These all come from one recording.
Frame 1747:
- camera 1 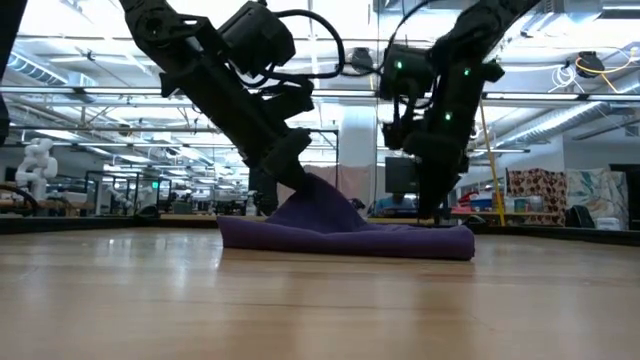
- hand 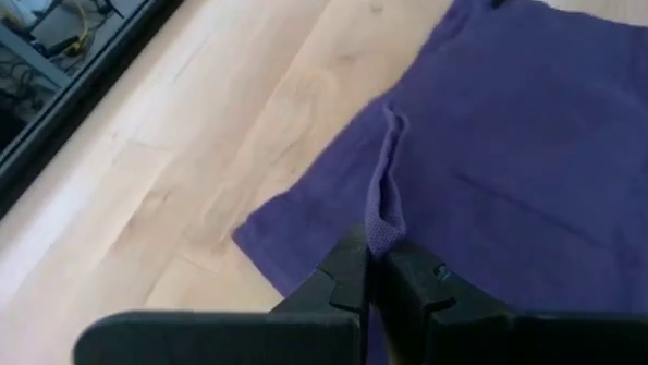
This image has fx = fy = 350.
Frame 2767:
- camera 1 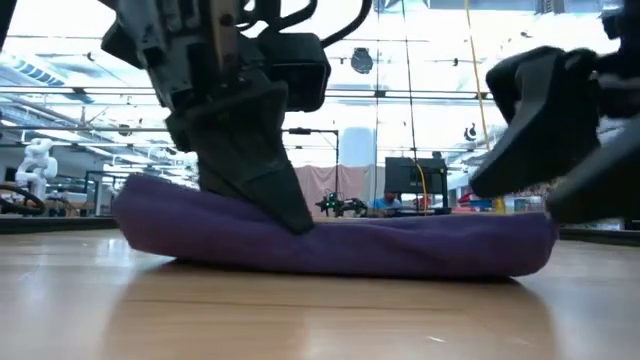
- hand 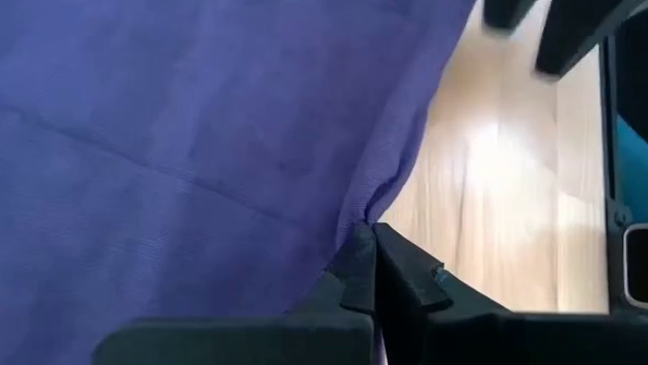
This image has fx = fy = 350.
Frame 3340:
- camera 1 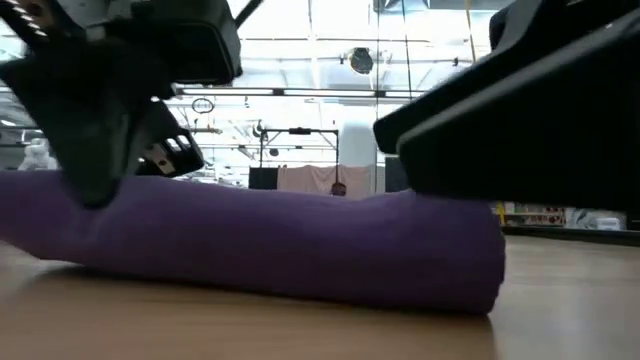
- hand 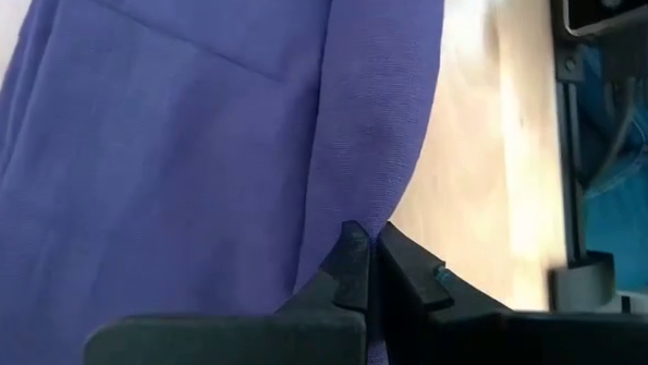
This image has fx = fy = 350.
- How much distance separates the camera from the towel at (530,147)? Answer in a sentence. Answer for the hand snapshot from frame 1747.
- The estimated depth of the towel at (530,147) from the camera is 166 millimeters.
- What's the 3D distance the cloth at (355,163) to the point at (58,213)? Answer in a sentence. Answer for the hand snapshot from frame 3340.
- Going straight from the cloth at (355,163) to the point at (58,213) covers 92 millimeters.
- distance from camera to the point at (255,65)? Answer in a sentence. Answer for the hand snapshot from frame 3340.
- The distance between the lens and the point at (255,65) is 130 millimeters.
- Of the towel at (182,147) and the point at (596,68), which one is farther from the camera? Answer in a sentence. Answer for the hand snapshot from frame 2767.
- Comparing the point at (596,68) with the towel at (182,147), the object at greater depth is the point at (596,68).
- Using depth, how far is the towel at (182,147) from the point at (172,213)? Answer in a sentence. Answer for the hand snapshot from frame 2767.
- distance from the towel at (182,147) to the point at (172,213) is roughly 20 millimeters
